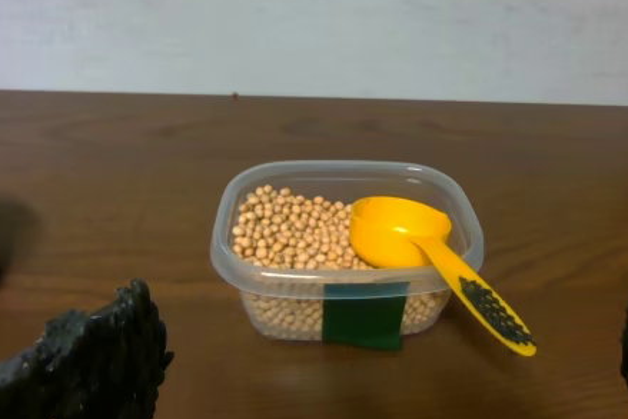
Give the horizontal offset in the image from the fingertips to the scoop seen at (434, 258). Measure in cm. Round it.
Best guess: 3cm to the right.
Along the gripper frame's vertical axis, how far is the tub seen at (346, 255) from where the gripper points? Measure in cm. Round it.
Shift 10cm down.
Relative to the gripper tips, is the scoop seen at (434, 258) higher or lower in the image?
The scoop seen at (434, 258) is higher in the image.
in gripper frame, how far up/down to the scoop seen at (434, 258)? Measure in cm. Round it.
Go 8cm down.
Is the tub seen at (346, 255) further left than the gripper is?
yes
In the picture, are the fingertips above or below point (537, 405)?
In the picture, the fingertips are above point (537, 405).
